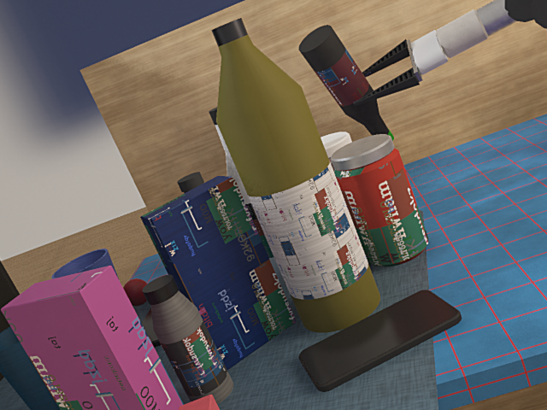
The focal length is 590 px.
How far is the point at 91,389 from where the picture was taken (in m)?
0.493

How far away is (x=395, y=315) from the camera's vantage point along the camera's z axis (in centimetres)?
55.2

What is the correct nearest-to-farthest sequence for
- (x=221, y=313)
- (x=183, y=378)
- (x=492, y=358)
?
1. (x=492, y=358)
2. (x=183, y=378)
3. (x=221, y=313)

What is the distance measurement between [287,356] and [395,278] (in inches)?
5.91

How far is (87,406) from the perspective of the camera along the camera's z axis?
1.654 ft

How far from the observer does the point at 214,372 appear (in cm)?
54.2

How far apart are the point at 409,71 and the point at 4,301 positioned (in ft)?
2.727

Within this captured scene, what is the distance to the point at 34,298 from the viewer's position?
0.479 meters

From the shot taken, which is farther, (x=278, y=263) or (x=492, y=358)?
(x=278, y=263)

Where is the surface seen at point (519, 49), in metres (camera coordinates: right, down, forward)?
(0.453, -0.287, 1.073)

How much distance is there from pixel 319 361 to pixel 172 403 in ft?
0.442

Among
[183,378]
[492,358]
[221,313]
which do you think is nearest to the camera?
[492,358]

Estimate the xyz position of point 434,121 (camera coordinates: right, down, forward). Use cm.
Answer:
(31.0, -16.0, 112.3)

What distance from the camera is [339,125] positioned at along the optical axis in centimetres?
113.6

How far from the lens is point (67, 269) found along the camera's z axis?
30.95 inches

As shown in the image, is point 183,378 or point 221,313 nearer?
point 183,378

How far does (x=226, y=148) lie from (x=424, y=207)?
0.285 m

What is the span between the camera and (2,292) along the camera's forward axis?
3.603 ft

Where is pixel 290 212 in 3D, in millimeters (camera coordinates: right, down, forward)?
(16, 7, 546)

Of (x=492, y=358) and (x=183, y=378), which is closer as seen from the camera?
(x=492, y=358)

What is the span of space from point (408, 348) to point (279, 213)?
0.548ft

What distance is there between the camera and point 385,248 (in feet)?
2.141

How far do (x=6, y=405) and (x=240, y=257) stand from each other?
37.4 cm
